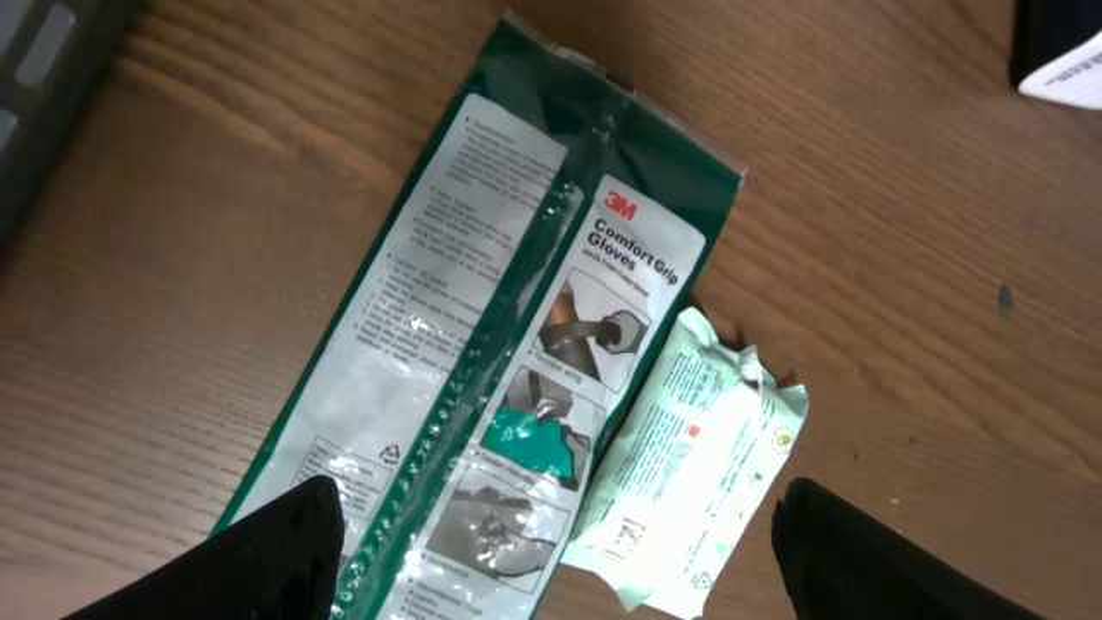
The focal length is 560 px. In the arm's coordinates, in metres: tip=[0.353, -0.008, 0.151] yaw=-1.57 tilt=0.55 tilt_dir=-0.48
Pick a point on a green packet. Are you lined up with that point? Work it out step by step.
Green packet: at (484, 359)
Spot straight below the gripper: (457, 397)
Offset right in the picture ≈ 0.011 m
Offset up in the picture ≈ 0.017 m
Picture right, in the arm's axes = (cos(yaw), sin(yaw)) = (cos(-1.57), sin(-1.57)) = (0.001, -1.000)
Picture up, in the arm's axes = (-sin(yaw), cos(yaw)) = (1.000, 0.001)
Move = offset right * picture right + offset up * picture up = 0.011 * (0.001, -1.000) + 0.017 * (1.000, 0.001) = (0.017, -0.011) m
Goal = tip + move = (0.353, -0.008) + (0.017, -0.011) = (0.370, -0.019) m
Length of the move = sqrt(0.017^2 + (-0.011)^2) = 0.02025 m
Lined up (within 0.02 m)? 0.02025 >= 0.02, so no
